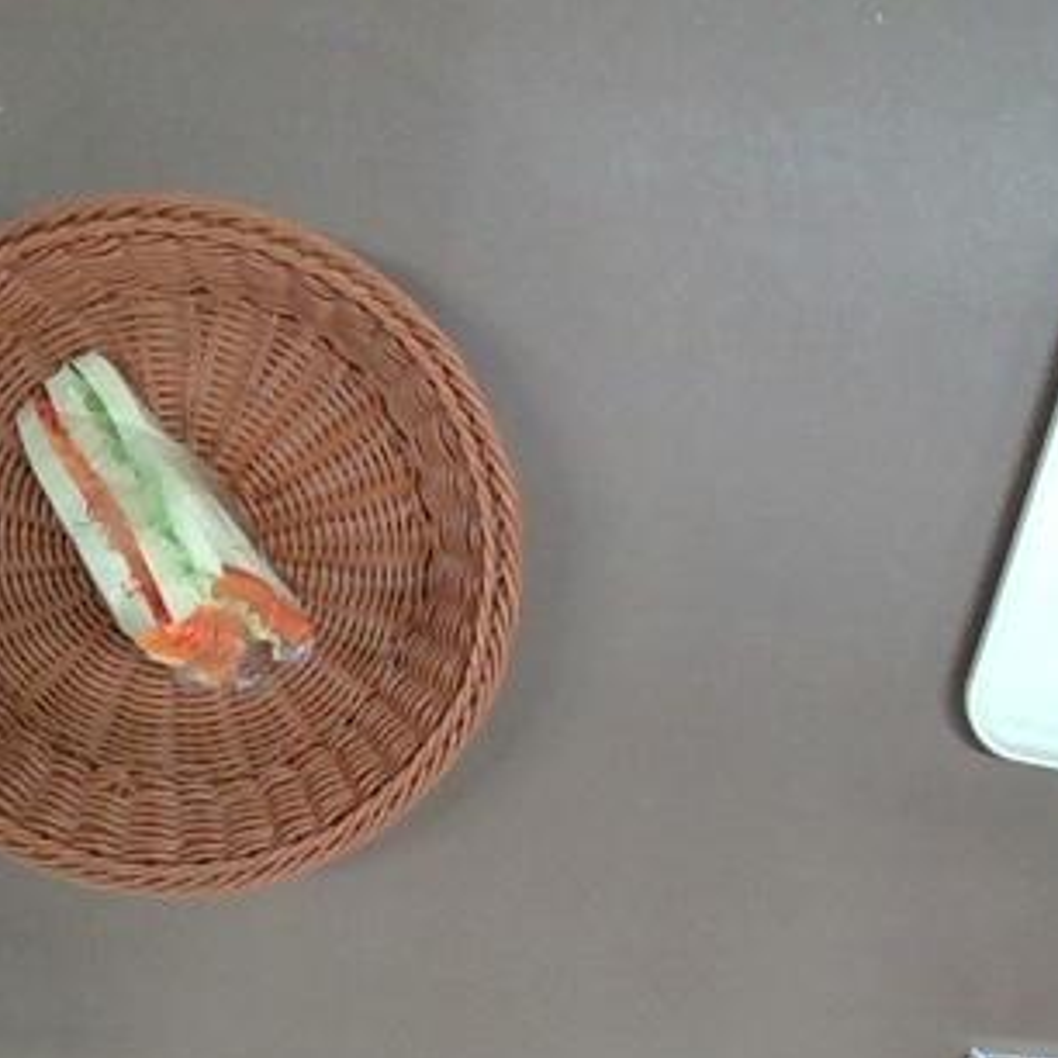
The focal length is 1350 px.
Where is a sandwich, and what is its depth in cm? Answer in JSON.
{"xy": [153, 527], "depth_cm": 53.5}
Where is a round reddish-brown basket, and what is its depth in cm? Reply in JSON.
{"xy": [375, 333], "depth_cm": 54.2}
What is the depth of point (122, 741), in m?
0.596
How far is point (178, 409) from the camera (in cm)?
57.5
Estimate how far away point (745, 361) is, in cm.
59.5
